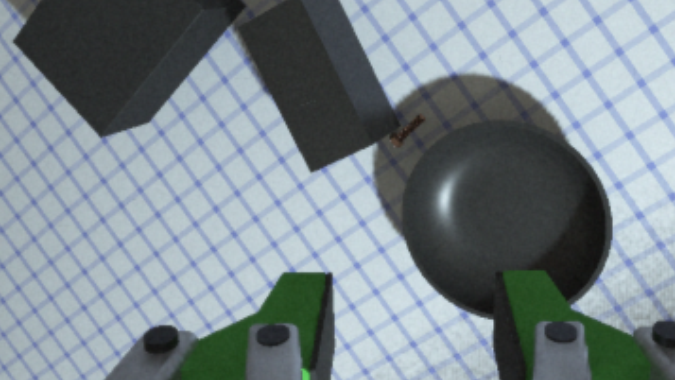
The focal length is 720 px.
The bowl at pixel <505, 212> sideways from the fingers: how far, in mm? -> That's 54 mm right.
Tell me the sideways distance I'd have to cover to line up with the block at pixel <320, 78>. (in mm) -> 42 mm left, approximately.
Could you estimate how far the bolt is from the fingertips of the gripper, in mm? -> Around 274 mm, I'd say.
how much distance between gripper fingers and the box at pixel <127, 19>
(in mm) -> I'd put it at 316 mm.
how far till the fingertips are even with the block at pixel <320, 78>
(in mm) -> Around 242 mm forward.
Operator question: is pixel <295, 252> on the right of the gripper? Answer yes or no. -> no
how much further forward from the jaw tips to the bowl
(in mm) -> About 249 mm.
